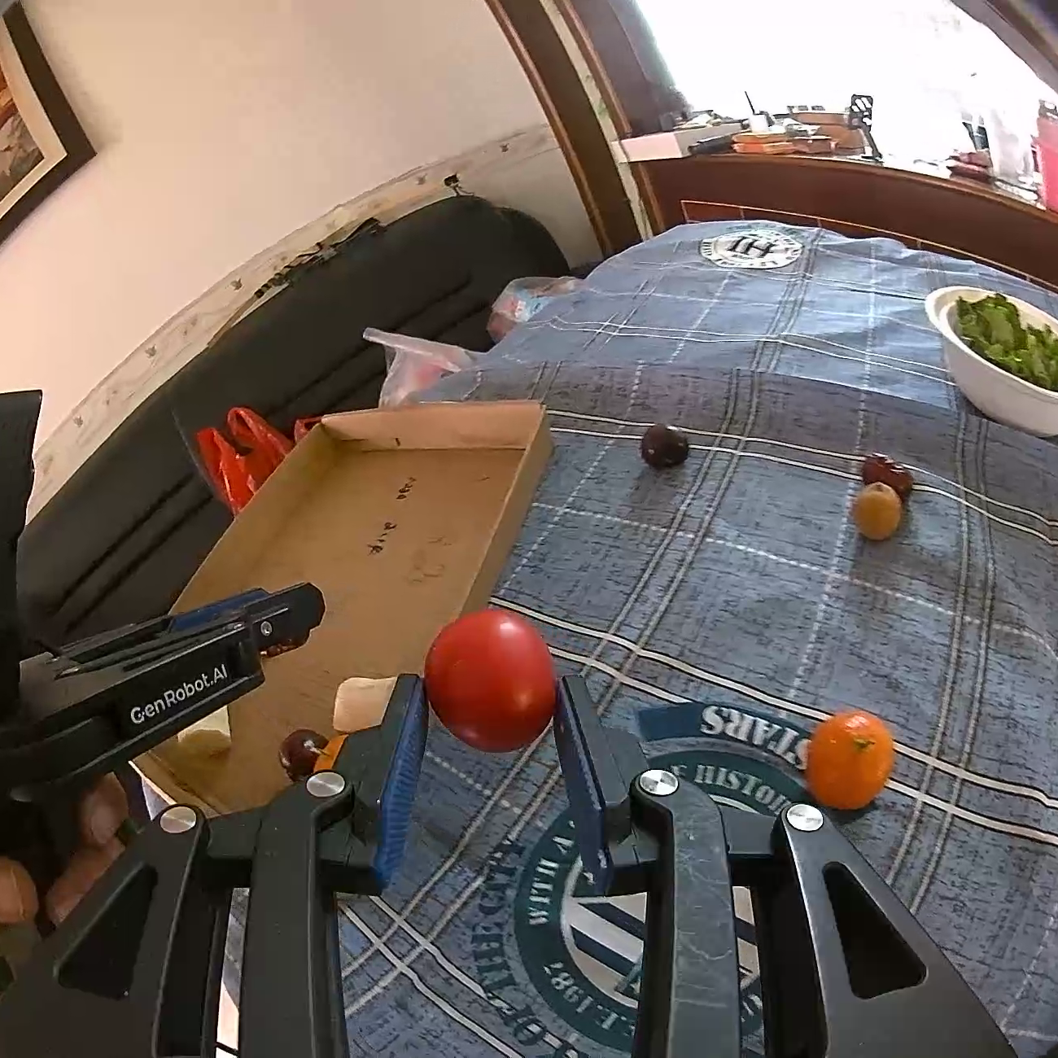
Question: Under the rule 'ignore the tan fruit @ (878,509) unless it is the farther of it and the red tomato @ (489,674) from the lens', is the tan fruit @ (878,509) ignored?
[1] no
[2] yes
Answer: 1

Question: If the box drawn around the red tomato @ (489,674) is expanded until it covers the tan fruit @ (878,509) too, which vertical edge of the box stays where it was, the left or right one?
[1] left
[2] right
Answer: 1

Question: To guide a person at the camera from the tan fruit @ (878,509) to the red tomato @ (489,674), do I say go right or left?
[1] left
[2] right
Answer: 1

Question: Would the camera flash's light be stronger by the time it reached the red tomato @ (489,674) than at the tan fruit @ (878,509)?
[1] no
[2] yes
Answer: 2

